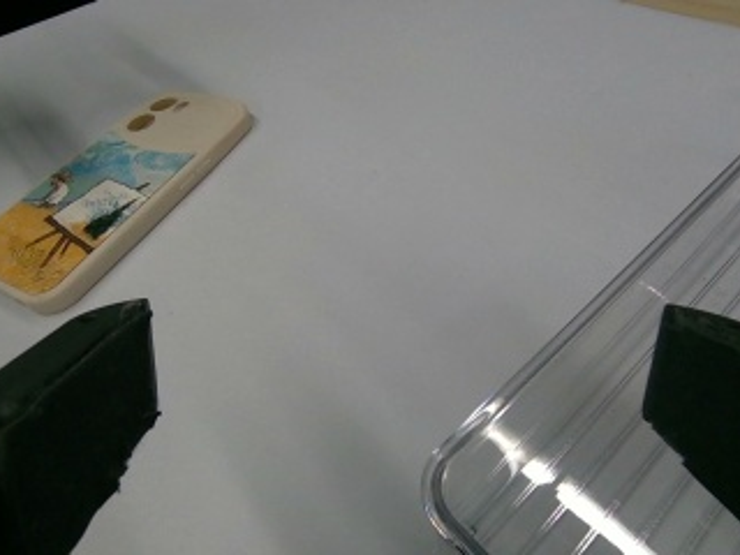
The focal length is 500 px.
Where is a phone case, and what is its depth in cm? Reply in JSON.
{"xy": [52, 246], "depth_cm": 25.5}
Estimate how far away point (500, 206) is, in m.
0.239
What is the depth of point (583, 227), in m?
0.224
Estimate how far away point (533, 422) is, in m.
0.175
